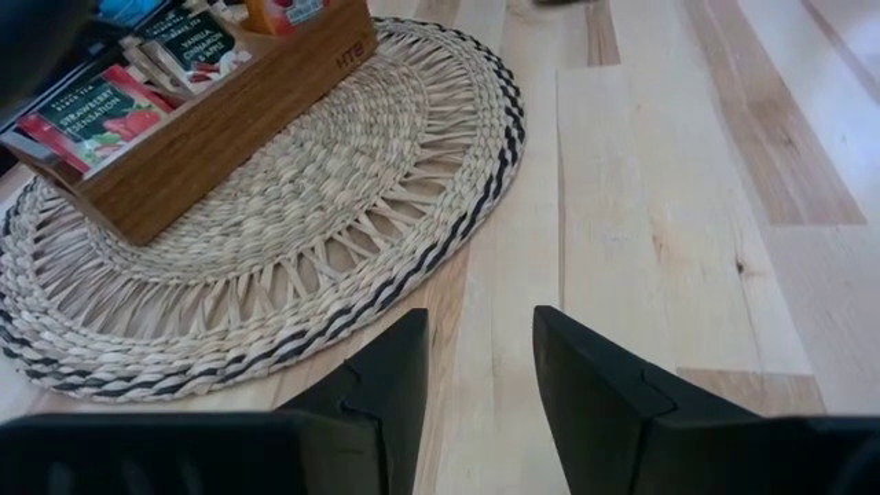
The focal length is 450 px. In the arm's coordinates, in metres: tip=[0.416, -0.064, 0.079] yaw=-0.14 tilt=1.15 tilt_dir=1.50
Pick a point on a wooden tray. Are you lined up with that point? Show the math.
Wooden tray: at (187, 153)
Spot straight below the gripper: (501, 451)
Error right in the picture: about -0.173 m
Error up in the picture: about 0.168 m
Picture right, in the arm's axes = (cos(yaw), sin(yaw)) = (cos(-0.14), sin(-0.14)) = (0.990, -0.140)
Picture up, in the arm's axes = (-sin(yaw), cos(yaw)) = (0.140, 0.990)
Move = error right * picture right + error up * picture up = -0.173 * (0.990, -0.140) + 0.168 * (0.140, 0.990) = (-0.148, 0.191) m
Goal = tip + move = (0.416, -0.064) + (-0.148, 0.191) = (0.268, 0.127) m
Distance to move = sqrt((-0.148)^2 + 0.191^2) = 0.242 m
Lined up (within 0.02 m)? 0.242 >= 0.02, so no
